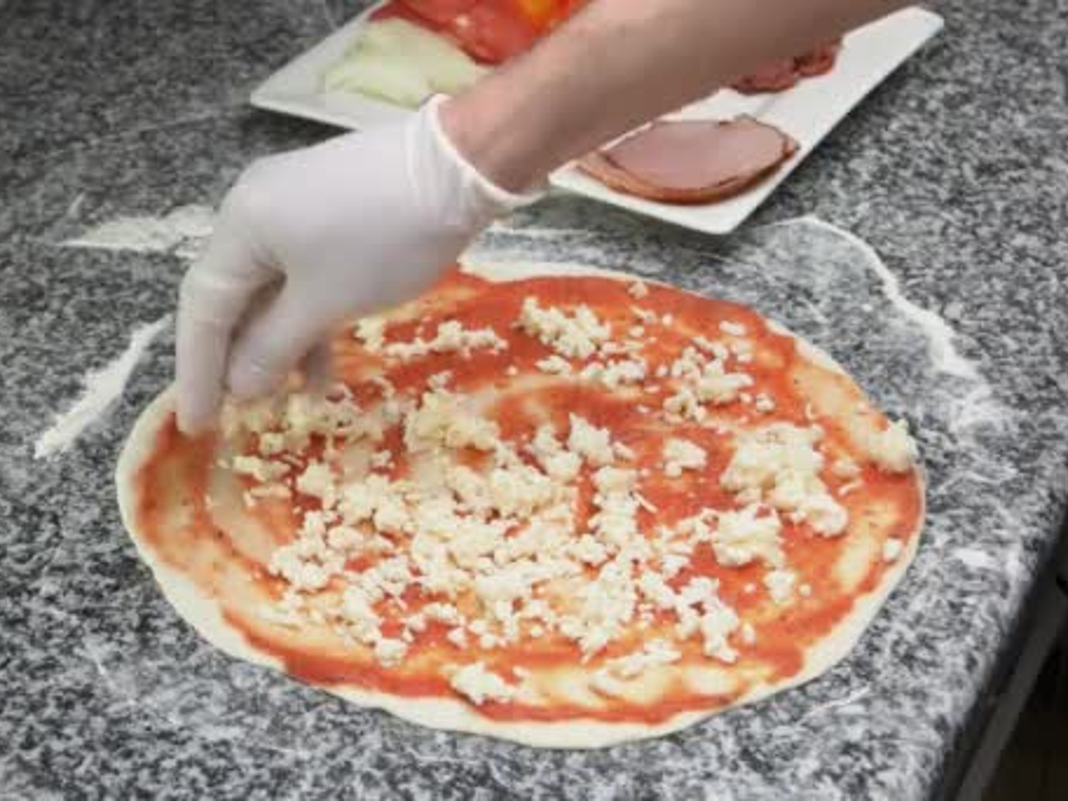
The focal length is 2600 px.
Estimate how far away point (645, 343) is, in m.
1.176
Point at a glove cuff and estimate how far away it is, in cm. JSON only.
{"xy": [469, 169], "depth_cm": 104.1}
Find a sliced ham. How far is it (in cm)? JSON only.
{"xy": [692, 160], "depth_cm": 125.3}
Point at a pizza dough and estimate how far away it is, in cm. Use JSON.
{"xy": [462, 441], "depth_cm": 110.8}
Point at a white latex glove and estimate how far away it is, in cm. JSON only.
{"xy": [319, 256], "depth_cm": 106.0}
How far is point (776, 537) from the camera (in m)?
1.057
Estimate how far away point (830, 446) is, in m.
1.108
